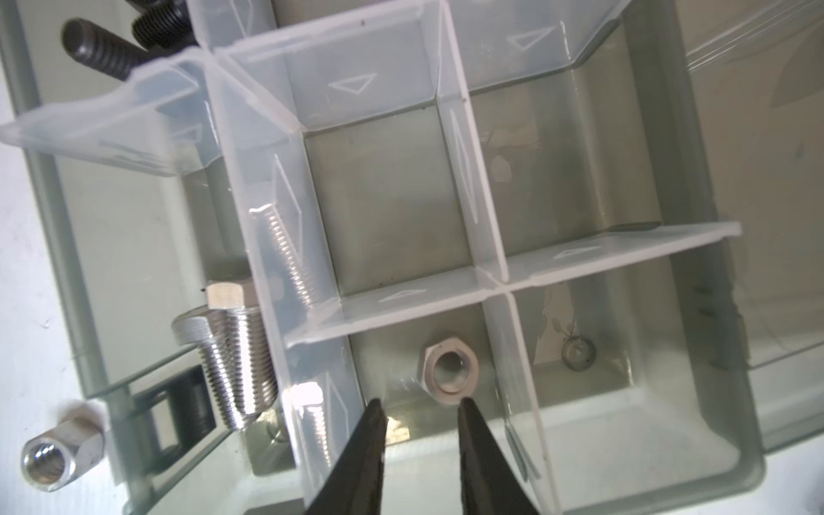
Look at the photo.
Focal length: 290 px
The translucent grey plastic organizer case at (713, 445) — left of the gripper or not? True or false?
false
